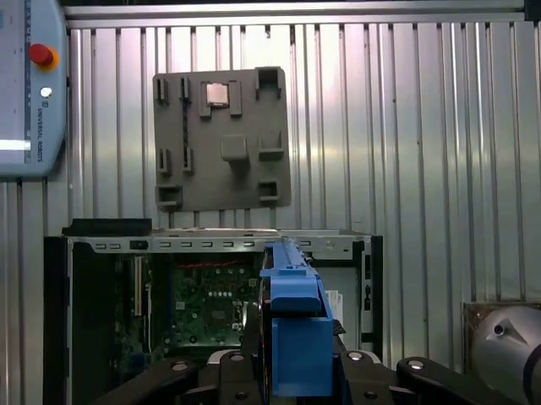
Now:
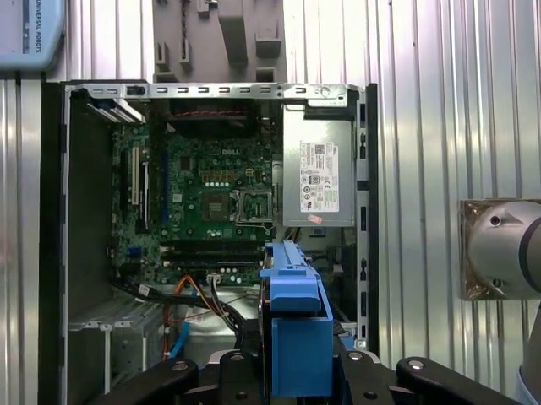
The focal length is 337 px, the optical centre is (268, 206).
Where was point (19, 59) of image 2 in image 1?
[20, 168]
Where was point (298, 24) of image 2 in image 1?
[301, 123]
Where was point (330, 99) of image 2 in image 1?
[335, 251]
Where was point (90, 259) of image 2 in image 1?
[93, 388]
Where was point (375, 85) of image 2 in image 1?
[381, 237]
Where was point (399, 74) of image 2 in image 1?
[403, 175]
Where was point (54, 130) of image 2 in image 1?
[57, 285]
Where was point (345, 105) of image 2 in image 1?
[350, 257]
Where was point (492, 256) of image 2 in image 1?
[495, 369]
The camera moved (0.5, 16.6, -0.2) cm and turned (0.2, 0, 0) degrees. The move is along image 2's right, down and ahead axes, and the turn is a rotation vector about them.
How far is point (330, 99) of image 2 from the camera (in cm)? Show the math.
In image 1: (335, 251)
Lens distortion: small
With the camera's turn undone = (335, 251) rotated by (-0.2, 0, 0) degrees = (335, 252)
Disparity in y = 252 - 99 = 153 px
Pixels from centre = 252 - 206 = 46 px
Depth = (focal length * move down - pixels from centre * move ahead) / disparity = (337 * 16.6 - 46 * (-0.2)) / 153 = (5594.2 - (-9.2)) / 153 = 5603.4 / 153 = 36.6 cm
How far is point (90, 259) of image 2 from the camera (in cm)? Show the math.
In image 1: (93, 388)
Lens distortion: small
With the camera's turn undone = (93, 388) rotated by (-0.2, 0, 0) degrees = (93, 390)
Disparity in y = 390 - 259 = 131 px
Pixels from centre = 390 - 206 = 184 px
Depth = (focal length * move down - pixels from centre * move ahead) / disparity = (337 * 16.6 - 184 * (-0.2)) / 131 = (5594.2 - (-36.8)) / 131 = 5631 / 131 = 43.0 cm
